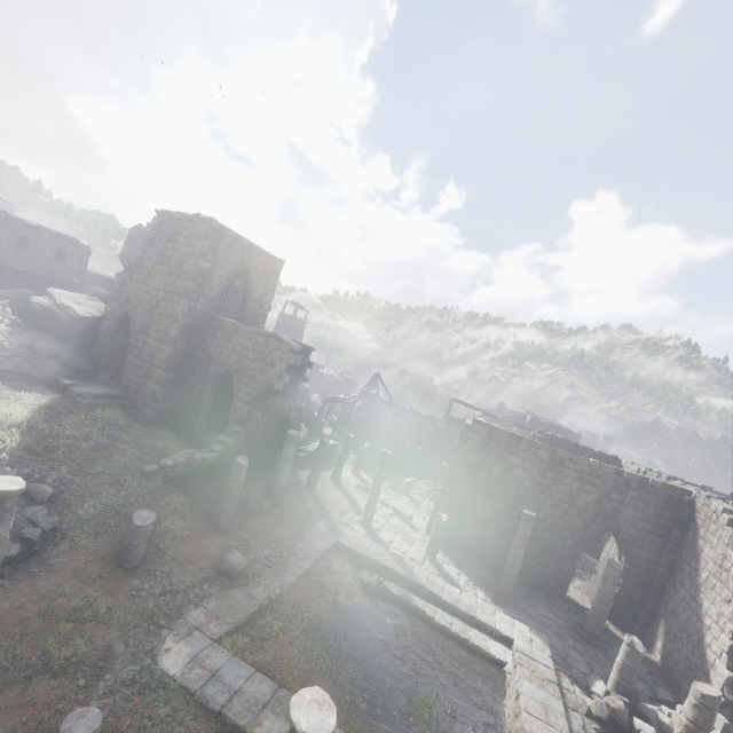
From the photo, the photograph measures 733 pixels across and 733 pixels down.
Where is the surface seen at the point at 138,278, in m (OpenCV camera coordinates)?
(-12.27, -4.71, 19.69)

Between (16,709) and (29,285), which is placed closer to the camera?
(16,709)

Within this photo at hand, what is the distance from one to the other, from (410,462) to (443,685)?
1993 cm

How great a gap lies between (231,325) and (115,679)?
44.9ft

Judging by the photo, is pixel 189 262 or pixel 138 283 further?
pixel 138 283

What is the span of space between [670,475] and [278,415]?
20.9 meters

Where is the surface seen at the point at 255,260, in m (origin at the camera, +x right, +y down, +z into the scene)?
(-6.41, -6.15, 21.27)

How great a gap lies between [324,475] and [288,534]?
8471 mm

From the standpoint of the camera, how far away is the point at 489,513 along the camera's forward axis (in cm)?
1925

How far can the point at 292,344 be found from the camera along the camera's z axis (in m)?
16.8

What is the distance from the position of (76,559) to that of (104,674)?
328 centimetres

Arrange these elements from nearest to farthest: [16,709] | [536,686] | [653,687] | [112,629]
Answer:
1. [16,709]
2. [112,629]
3. [536,686]
4. [653,687]

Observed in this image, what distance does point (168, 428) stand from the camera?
18.6m

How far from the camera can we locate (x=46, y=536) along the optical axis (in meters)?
9.73

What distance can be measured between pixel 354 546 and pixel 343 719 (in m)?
6.99

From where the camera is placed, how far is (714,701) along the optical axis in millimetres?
8211

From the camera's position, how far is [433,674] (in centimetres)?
1108

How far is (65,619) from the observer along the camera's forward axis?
26.7 feet

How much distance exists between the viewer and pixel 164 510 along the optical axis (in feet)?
41.3

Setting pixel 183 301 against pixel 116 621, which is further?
pixel 183 301

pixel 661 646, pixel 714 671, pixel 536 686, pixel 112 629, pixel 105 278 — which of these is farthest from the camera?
pixel 105 278

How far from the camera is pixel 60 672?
7273 millimetres

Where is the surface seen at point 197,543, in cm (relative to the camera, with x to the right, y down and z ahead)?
(-556, 582, 1205)
